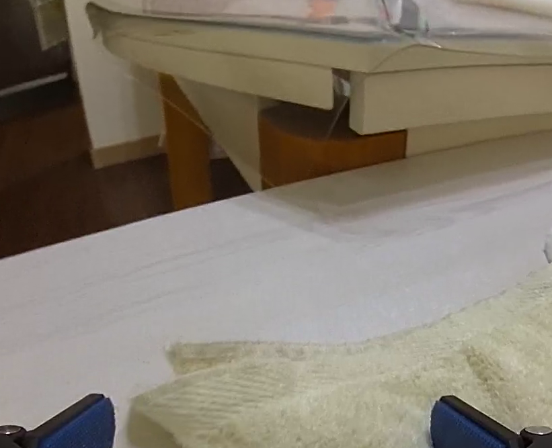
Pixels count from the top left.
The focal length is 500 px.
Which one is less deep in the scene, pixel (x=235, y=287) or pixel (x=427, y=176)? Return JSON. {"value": "pixel (x=235, y=287)"}
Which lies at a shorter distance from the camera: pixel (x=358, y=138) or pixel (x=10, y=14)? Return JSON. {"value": "pixel (x=358, y=138)"}
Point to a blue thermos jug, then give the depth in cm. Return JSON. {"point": null, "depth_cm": null}
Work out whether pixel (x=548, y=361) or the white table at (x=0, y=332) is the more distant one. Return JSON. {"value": "white table at (x=0, y=332)"}
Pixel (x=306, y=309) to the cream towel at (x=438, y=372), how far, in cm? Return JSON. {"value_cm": 7.1}
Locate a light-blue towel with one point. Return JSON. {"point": null}
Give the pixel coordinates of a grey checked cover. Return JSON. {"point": null}
